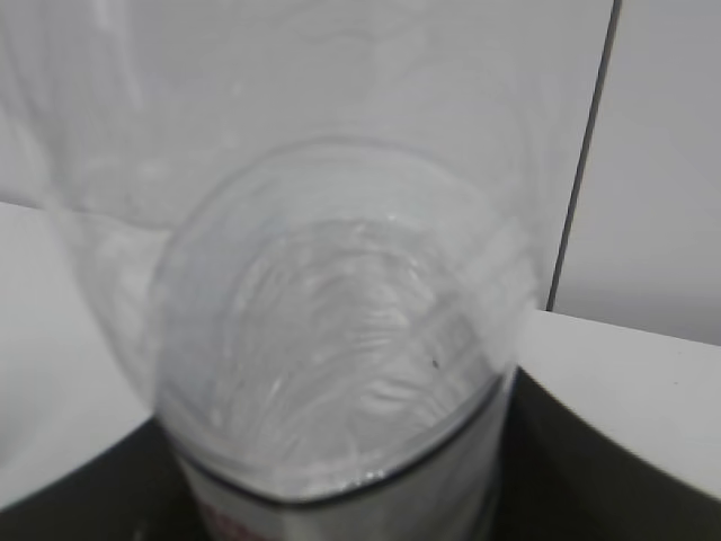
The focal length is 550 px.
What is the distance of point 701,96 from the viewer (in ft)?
0.871

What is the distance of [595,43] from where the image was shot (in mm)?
266

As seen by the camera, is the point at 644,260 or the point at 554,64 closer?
the point at 554,64

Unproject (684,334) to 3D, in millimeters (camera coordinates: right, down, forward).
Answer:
(197, 52, 341)

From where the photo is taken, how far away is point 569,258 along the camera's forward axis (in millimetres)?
336

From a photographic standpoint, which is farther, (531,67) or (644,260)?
(644,260)

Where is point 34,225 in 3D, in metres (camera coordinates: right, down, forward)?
(-0.265, -0.019, 0.449)

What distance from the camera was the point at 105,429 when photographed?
285 millimetres

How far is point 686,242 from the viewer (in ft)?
1.014

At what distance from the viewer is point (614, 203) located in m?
0.308

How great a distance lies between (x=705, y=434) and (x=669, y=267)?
9.5cm

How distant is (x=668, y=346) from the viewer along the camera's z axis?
0.317m

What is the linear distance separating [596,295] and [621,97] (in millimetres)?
126

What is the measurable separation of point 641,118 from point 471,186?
3.65 inches

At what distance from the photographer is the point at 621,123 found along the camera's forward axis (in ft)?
0.931

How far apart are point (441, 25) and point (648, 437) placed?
22.8cm

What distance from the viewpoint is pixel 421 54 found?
0.966ft

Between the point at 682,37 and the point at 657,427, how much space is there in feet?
0.606

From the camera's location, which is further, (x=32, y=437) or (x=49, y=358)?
(x=49, y=358)

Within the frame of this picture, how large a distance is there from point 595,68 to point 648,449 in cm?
18.5

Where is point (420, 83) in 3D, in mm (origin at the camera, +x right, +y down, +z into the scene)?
(31, -91, 302)
